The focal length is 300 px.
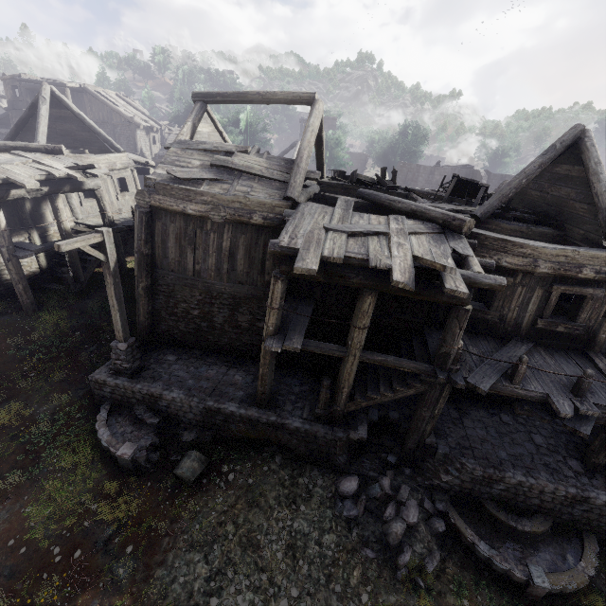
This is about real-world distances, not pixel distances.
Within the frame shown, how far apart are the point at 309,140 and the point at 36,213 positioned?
13.0 m

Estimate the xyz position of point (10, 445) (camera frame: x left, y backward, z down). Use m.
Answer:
(8.70, -9.02, 4.24)

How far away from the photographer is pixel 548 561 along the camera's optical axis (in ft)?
24.7

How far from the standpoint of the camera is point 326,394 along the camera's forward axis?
8.82 meters

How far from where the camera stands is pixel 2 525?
7492 mm

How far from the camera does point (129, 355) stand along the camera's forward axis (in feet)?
32.2

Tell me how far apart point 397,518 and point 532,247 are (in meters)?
8.18

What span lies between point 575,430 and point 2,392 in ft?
55.7

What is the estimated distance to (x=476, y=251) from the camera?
8648mm

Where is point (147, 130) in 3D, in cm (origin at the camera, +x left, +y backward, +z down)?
(1746, -3397, -1937)

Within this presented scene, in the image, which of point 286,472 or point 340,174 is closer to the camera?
point 286,472

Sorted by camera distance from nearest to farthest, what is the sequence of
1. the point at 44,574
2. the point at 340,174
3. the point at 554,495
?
the point at 44,574, the point at 554,495, the point at 340,174

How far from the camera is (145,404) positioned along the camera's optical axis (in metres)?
9.79

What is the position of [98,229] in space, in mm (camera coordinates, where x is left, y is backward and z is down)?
(5534, -8180, -1981)

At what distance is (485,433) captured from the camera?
9.38 meters

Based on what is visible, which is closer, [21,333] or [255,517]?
[255,517]

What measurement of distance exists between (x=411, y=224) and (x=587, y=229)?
599cm

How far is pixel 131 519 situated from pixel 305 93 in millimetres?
14463

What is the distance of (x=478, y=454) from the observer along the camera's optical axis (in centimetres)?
864

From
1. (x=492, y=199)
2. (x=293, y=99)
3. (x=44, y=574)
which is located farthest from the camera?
(x=293, y=99)

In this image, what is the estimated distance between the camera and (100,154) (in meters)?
16.8

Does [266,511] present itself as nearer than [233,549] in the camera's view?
No

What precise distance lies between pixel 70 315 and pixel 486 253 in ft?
51.9
